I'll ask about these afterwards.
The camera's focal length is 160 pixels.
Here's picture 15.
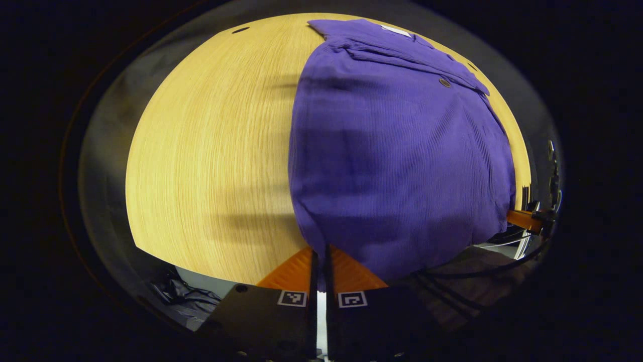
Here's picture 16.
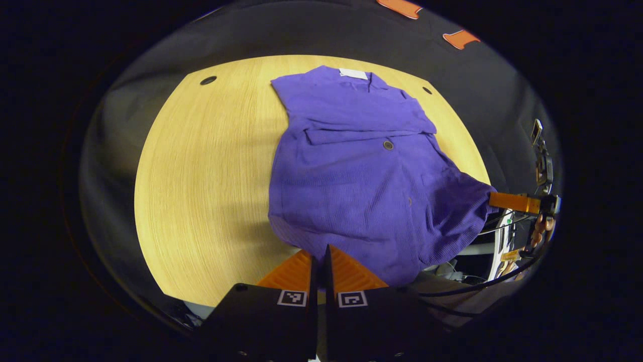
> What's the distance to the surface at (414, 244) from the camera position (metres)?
Its depth is about 0.227 m.
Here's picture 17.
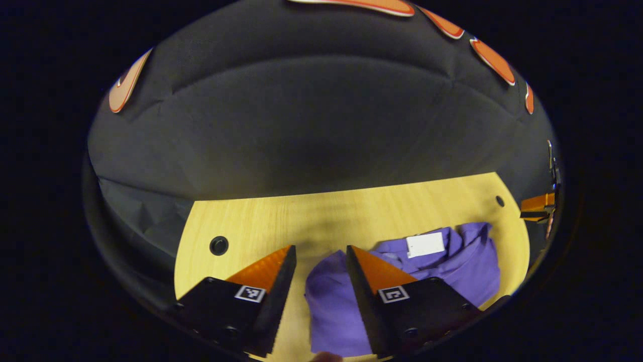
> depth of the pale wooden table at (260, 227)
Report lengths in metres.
0.343 m from the camera.
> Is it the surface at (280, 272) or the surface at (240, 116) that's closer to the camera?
I'd say the surface at (280, 272).
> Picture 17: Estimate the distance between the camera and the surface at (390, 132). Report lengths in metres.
0.215 m or so.
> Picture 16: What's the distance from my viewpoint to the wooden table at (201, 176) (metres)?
Estimated at 0.224 m.
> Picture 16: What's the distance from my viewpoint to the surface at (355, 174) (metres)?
The camera is 0.259 m from the surface at (355, 174).
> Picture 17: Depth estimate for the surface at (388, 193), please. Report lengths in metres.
The surface at (388, 193) sits about 0.381 m away.
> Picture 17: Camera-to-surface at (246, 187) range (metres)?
Around 0.341 m.
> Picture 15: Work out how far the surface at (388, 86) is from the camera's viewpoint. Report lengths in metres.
Its depth is about 0.140 m.
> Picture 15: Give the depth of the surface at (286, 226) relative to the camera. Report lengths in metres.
Approximately 0.132 m.
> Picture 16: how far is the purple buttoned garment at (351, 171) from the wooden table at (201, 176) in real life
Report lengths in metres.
About 0.262 m.
